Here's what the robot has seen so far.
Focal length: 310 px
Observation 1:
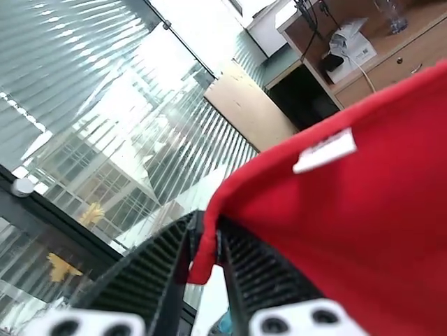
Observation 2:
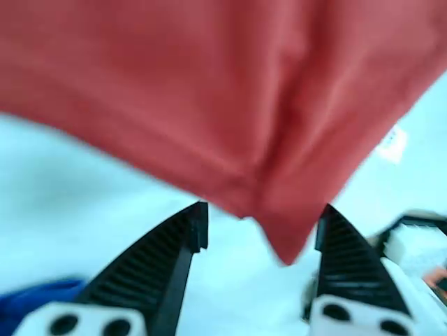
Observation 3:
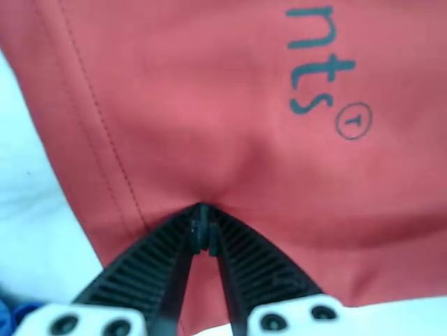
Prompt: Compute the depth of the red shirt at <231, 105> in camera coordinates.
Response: About 11.7 centimetres.

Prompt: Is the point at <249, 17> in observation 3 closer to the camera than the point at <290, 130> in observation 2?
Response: Yes.

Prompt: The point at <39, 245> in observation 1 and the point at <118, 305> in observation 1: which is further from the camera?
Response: The point at <39, 245> in observation 1.

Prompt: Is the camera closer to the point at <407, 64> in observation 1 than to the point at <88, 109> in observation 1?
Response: No.

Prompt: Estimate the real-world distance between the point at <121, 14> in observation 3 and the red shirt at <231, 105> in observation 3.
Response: About 4.6 centimetres.

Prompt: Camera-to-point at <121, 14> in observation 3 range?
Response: About 10.1 centimetres.

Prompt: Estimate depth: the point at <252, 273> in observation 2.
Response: About 21.0 centimetres.

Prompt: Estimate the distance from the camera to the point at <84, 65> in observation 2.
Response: About 10.3 centimetres.

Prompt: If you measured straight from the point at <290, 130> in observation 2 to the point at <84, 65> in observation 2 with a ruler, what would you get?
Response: About 8.1 centimetres.

